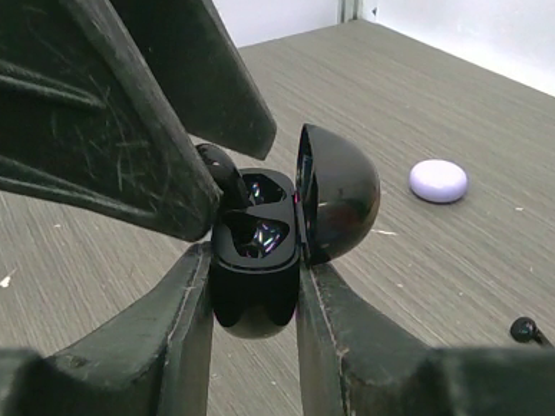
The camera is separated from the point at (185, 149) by 12.1 centimetres.
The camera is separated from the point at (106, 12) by 11.4 centimetres.
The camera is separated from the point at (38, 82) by 11.5 centimetres.
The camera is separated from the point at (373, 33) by 83.4 centimetres.
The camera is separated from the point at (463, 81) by 68.7 centimetres.
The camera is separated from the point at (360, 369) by 7.0 centimetres.
